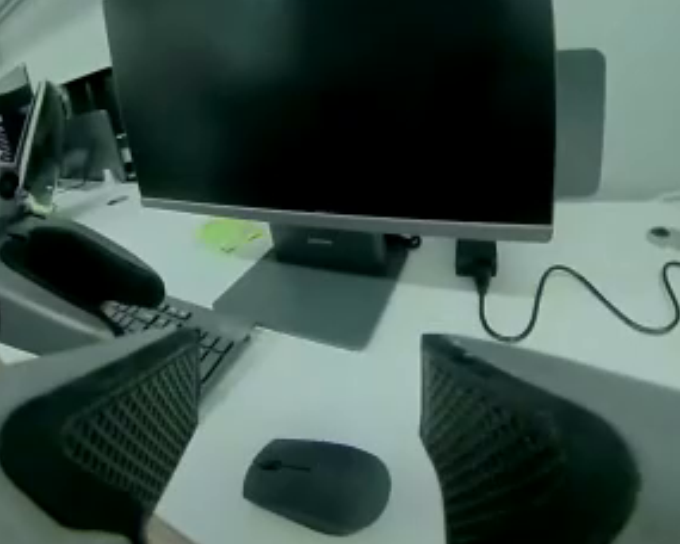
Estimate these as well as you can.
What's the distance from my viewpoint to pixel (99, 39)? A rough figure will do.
107 centimeters.
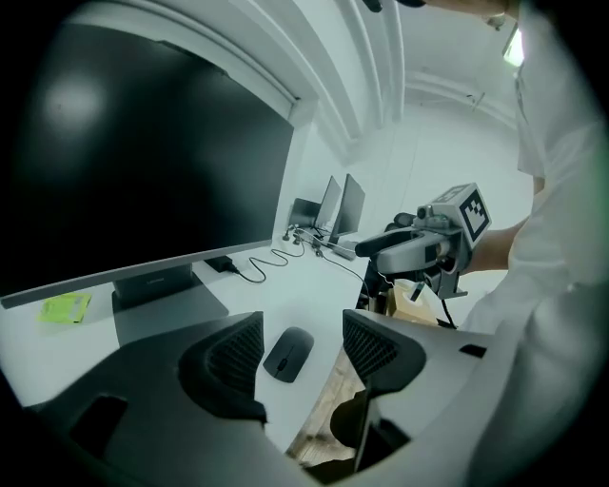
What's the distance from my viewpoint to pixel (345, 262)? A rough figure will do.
75 centimeters.
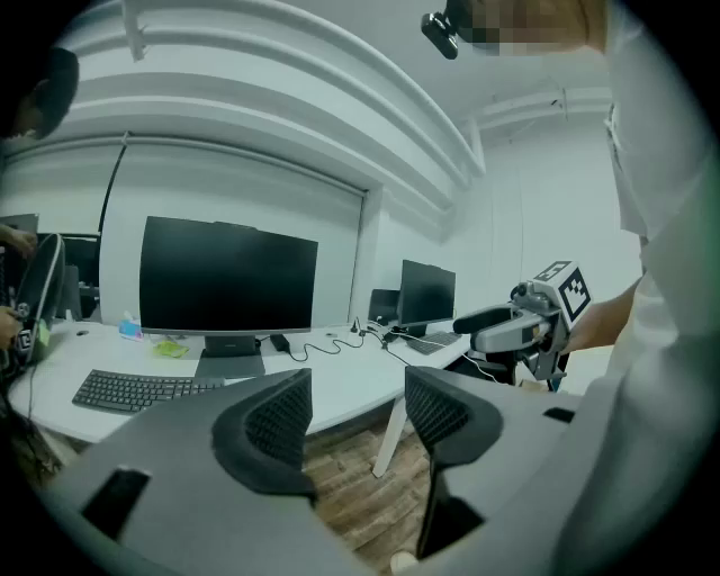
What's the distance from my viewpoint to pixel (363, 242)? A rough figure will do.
131 centimeters.
